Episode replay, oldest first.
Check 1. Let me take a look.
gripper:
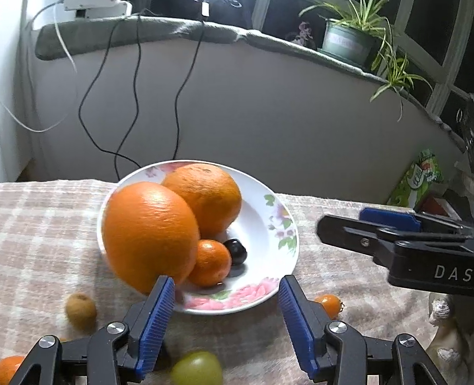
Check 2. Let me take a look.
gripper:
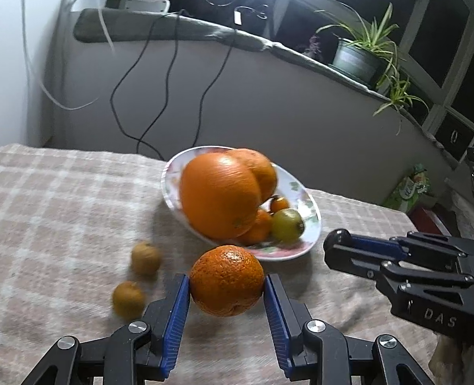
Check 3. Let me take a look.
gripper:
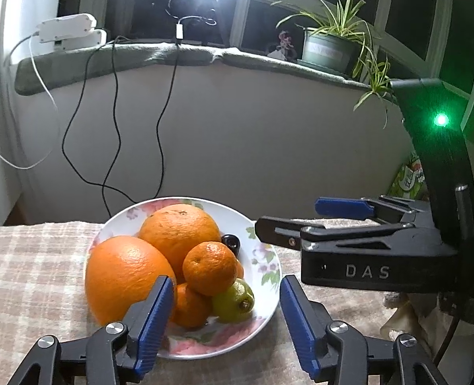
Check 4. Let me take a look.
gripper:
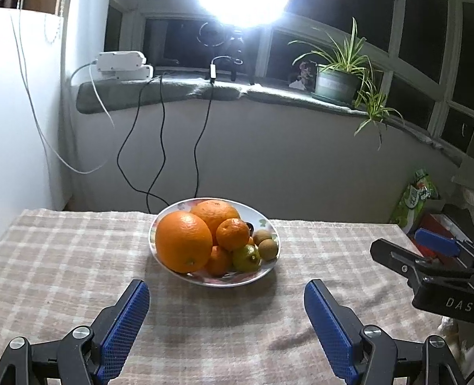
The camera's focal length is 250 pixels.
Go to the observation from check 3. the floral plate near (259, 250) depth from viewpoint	9 inches
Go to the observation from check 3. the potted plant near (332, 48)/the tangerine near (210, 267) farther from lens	the potted plant
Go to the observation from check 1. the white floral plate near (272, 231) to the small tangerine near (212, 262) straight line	3 inches
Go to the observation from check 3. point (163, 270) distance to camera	6 inches
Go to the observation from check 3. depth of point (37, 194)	18 inches
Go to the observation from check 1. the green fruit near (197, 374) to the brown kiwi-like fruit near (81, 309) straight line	3 inches
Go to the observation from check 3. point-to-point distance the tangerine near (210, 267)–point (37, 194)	22 inches
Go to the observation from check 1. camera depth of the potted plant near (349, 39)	19 inches
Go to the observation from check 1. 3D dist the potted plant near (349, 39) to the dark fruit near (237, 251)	24 inches
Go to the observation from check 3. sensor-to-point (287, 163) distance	24 inches
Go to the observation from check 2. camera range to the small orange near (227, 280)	4 inches
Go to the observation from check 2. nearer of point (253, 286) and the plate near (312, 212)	point (253, 286)
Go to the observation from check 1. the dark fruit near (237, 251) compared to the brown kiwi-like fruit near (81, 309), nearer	the brown kiwi-like fruit
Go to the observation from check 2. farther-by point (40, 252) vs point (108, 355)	4 inches
